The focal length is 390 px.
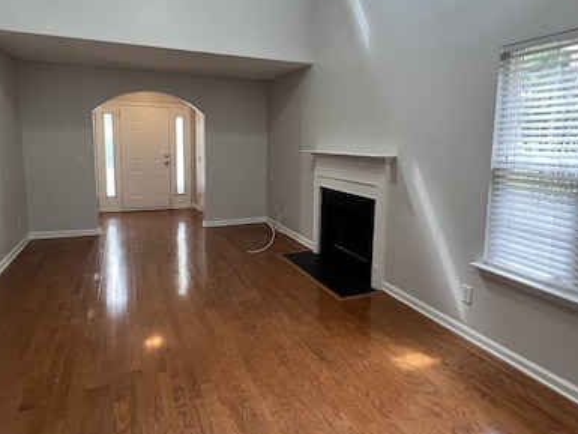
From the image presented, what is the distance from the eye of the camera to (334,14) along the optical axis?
159 inches

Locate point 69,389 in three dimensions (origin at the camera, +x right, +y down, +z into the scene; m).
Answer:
(-1.14, 0.89, 2.14)

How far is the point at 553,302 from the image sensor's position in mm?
2108

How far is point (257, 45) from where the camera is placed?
13.9ft

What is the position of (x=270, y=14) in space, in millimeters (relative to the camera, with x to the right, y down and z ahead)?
(-195, -2269, 4235)

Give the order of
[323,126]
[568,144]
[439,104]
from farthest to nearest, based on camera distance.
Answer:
[323,126] → [439,104] → [568,144]

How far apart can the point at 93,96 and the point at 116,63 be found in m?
0.59

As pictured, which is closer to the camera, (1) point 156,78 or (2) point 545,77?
(2) point 545,77

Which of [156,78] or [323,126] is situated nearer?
[323,126]

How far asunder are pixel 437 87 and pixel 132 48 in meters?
3.06

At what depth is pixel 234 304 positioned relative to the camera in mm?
3228

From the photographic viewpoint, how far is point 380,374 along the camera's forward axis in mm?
2292

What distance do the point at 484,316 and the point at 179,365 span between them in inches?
75.5

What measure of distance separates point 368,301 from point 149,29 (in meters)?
3.30

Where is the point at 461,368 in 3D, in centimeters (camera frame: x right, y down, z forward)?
(102, 88, 235)

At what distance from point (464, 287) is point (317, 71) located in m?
2.93

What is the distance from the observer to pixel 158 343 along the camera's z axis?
262 centimetres

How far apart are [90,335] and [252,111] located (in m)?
4.11

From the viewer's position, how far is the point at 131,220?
643 cm

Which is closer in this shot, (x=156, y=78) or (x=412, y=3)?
(x=412, y=3)

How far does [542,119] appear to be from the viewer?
6.90ft

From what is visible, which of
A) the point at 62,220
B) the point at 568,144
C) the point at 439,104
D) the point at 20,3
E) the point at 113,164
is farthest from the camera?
the point at 113,164

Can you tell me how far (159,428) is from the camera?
187 cm
